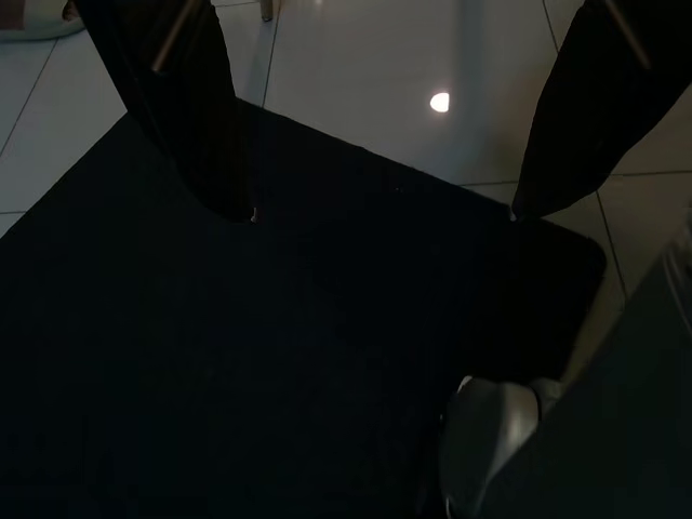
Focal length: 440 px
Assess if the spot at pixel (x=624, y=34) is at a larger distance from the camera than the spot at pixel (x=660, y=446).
No.

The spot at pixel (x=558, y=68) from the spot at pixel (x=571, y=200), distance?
Approx. 1.1 inches.

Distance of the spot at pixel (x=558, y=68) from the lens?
Approx. 3.6 inches.

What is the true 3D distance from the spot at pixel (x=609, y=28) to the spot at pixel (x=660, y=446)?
Approx. 3.5 inches.

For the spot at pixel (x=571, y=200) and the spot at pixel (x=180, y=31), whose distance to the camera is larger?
The spot at pixel (x=571, y=200).

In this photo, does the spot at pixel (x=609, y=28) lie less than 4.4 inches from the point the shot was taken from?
Yes.

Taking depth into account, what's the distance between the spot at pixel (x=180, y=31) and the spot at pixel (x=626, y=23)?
Approx. 2.8 inches.

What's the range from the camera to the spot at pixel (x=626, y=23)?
Approx. 2.8 inches.

